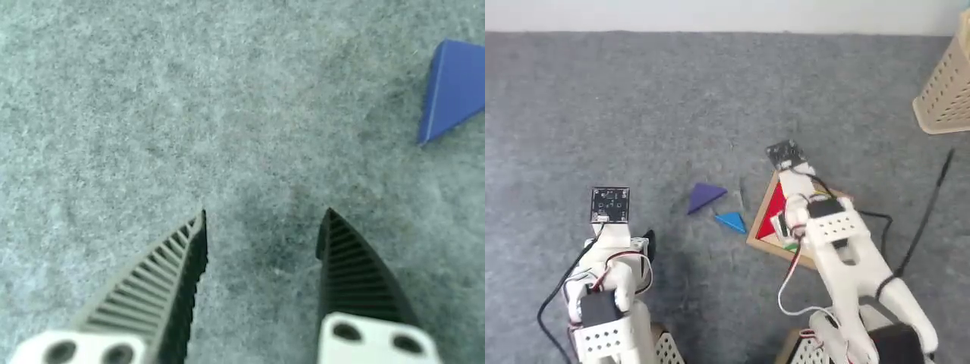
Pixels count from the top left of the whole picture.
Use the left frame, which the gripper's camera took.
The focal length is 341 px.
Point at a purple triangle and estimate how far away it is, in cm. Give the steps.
Location: (455, 86)
Opposite edges: (449, 129), (464, 42)
Size in the image = √((464 − 449)² + (129 − 42)²) = 88 px
Physical size ≈ 4.0 cm
Distance = focal length × physical size ÷ size in the image = 341 × 4.0 ÷ 88 = 15.5 cm
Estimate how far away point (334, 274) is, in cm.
9.7
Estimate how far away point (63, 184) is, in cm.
16.8
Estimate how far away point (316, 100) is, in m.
0.160
